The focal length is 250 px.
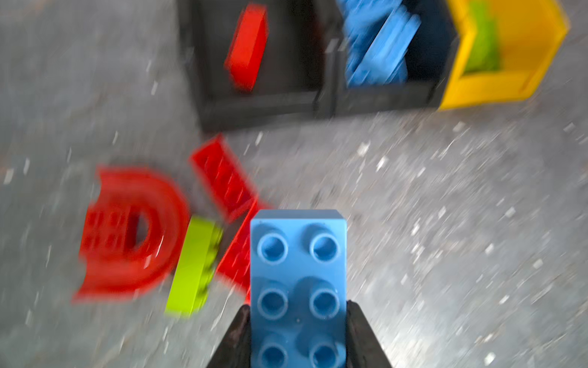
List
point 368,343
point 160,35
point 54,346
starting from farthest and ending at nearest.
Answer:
point 160,35
point 54,346
point 368,343

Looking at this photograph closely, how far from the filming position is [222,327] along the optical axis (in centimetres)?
22.1

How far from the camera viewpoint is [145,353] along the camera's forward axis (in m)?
0.21

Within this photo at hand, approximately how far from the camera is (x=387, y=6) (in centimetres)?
25.5

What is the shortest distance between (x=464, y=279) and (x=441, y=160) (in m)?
0.12

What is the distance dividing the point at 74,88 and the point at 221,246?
199 millimetres

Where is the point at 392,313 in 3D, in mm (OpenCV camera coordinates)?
(94, 114, 241)

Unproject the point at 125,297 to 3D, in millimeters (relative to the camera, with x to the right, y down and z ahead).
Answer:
(-139, 88, 217)

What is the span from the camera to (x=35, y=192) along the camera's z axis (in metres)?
0.22

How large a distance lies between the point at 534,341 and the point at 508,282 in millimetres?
55

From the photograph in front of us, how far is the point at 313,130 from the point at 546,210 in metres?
0.28

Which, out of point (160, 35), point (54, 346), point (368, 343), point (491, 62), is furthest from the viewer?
point (491, 62)

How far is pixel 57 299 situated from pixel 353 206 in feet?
0.86

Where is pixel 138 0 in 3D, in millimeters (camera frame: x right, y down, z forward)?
(-166, -184, 271)

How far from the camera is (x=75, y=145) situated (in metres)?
0.23

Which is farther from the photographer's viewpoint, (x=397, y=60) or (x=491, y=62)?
(x=491, y=62)

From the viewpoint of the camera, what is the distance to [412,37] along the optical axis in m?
0.27

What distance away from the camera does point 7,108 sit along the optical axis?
0.23 m

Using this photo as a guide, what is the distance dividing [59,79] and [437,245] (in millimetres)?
402

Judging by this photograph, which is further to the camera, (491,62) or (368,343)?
(491,62)

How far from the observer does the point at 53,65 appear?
0.809 ft

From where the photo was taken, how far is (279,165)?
254mm

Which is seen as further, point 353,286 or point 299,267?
point 353,286
